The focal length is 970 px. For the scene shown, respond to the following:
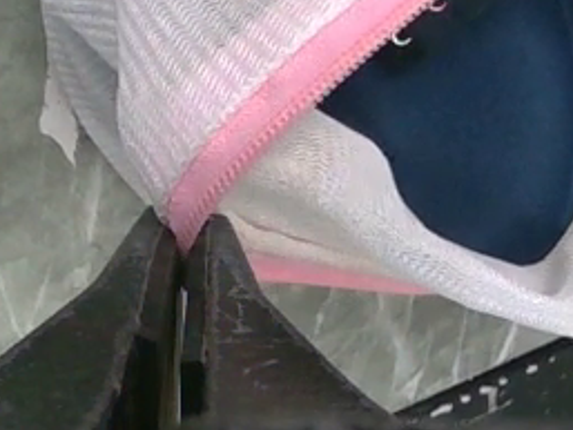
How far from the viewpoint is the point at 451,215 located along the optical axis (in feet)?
0.740

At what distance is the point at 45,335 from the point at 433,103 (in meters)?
0.158

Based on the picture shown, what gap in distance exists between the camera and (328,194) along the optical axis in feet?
0.485

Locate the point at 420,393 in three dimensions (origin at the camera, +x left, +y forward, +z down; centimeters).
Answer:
(-4.3, 32.1, 5.7)

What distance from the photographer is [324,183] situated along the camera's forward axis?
146mm

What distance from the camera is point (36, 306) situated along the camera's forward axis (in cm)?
24.1

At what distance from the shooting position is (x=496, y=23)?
0.231 meters

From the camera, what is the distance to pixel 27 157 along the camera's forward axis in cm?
23.3

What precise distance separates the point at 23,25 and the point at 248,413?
17.4 centimetres

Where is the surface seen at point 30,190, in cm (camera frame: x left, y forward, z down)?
(6.3, 23.5, -0.6)

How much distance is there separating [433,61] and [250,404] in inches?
6.68

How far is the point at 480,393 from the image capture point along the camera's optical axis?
335 millimetres

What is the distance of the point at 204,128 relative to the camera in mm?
115

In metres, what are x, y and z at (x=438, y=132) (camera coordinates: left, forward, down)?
(-0.036, 0.234, -0.020)

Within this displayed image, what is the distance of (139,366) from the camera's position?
0.285ft
